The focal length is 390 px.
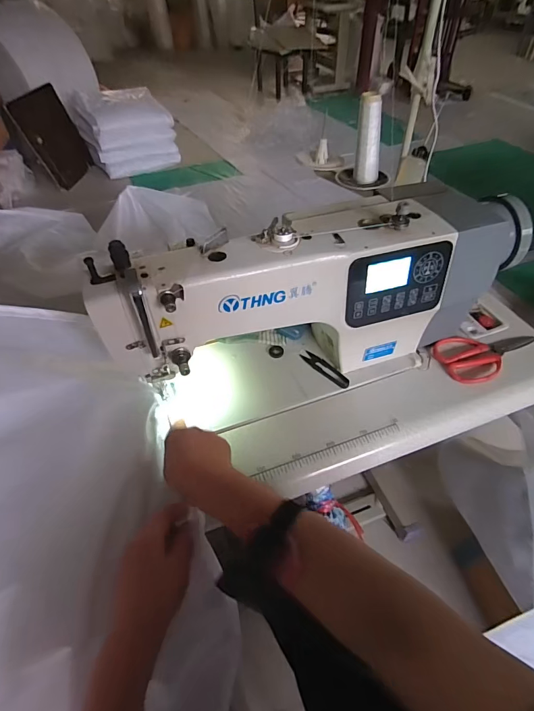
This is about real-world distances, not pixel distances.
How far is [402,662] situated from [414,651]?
0.015 meters

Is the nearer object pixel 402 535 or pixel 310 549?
pixel 310 549

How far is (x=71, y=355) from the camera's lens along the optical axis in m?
0.539

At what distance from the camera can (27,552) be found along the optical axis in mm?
396

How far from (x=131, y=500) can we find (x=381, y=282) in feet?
1.340

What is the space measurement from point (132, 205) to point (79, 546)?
0.995 meters

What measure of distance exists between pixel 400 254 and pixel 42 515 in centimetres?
50.7

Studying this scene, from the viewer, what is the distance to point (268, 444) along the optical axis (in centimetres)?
54.4

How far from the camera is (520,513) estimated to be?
769 millimetres

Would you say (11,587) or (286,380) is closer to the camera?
(11,587)

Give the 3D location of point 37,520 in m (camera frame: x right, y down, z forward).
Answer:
(-0.242, 0.174, 0.417)

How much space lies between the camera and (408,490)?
1.202 meters

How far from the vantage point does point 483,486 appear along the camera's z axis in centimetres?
85.8

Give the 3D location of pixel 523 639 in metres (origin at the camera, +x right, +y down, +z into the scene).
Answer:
(0.393, 0.435, 0.588)

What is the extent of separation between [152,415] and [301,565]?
30.6 centimetres

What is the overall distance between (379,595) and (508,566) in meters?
0.704

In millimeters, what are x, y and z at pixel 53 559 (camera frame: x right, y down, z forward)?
(-215, 206, 400)

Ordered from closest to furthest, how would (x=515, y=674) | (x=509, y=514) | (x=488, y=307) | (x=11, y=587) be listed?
(x=515, y=674) < (x=11, y=587) < (x=488, y=307) < (x=509, y=514)

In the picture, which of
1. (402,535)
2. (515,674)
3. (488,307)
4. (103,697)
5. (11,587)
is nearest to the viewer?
(515,674)

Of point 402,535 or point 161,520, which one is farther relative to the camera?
point 402,535

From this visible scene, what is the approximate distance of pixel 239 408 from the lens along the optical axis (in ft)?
1.961

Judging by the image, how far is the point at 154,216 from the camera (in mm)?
1180

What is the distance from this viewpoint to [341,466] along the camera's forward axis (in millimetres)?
537
